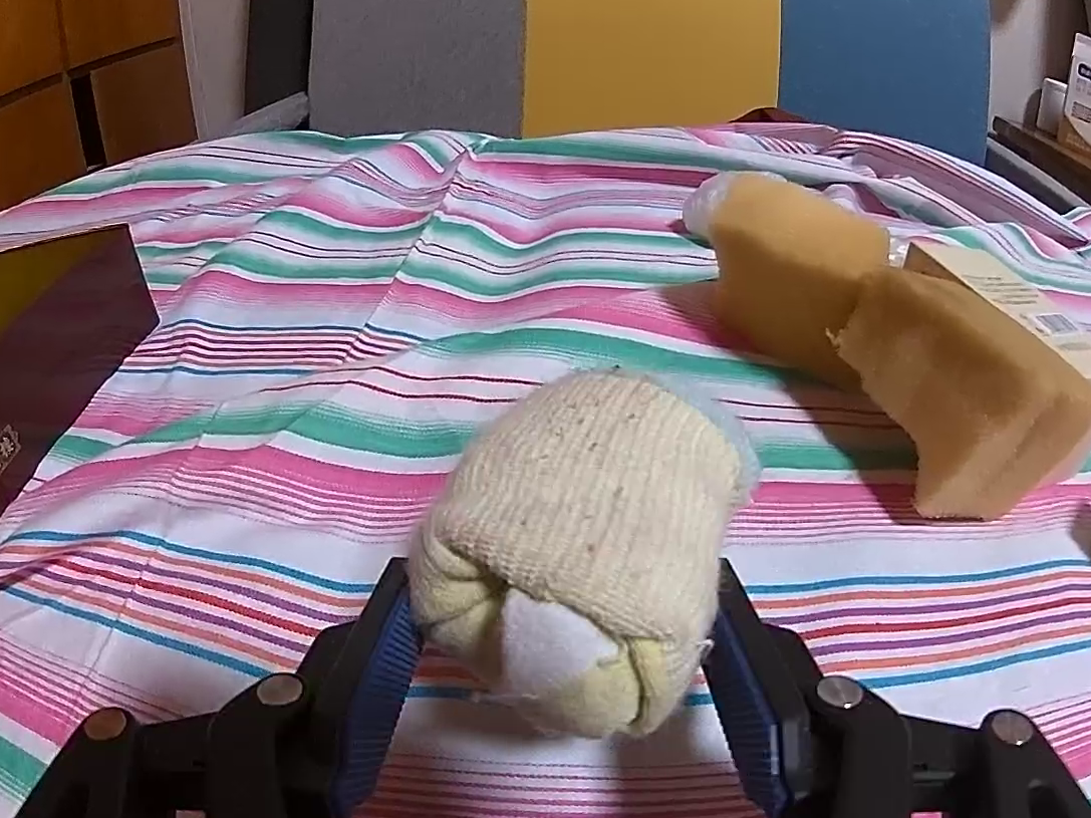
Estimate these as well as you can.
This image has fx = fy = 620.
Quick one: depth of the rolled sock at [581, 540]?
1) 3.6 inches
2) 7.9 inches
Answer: 1)
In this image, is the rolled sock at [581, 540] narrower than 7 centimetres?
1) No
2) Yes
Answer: 2)
